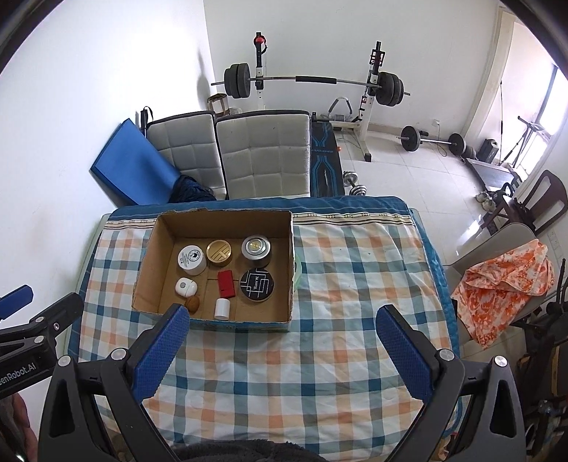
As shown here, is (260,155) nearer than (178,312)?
No

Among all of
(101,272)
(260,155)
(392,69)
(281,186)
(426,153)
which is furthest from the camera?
(426,153)

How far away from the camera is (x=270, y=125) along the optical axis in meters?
0.809

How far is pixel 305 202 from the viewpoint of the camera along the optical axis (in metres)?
0.632

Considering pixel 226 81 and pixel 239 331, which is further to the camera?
pixel 226 81

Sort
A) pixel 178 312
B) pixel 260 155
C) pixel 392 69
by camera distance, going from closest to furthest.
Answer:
1. pixel 178 312
2. pixel 260 155
3. pixel 392 69

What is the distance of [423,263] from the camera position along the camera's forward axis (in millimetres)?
512

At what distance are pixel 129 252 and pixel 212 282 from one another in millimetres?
291

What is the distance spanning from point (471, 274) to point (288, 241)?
846 millimetres

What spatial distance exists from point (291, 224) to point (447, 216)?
176.8 cm

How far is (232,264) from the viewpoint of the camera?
1.741 feet

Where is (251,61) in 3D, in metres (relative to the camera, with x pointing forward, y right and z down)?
(1.637, -0.292, -1.576)

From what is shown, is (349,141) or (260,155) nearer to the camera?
(260,155)

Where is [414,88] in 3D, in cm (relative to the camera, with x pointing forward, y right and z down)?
(170.1, 134.8, -149.3)

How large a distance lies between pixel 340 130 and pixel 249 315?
2.227m

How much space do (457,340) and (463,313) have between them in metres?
0.462

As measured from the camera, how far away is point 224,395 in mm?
355

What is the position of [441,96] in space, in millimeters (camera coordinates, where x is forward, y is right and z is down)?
(1688, 1723, -1498)

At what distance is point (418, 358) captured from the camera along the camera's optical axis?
6.6 cm

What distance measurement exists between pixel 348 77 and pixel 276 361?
2.226 m

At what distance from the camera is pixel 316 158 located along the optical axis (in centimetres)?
163.5

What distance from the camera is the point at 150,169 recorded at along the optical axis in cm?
85.2

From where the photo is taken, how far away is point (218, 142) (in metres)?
0.825
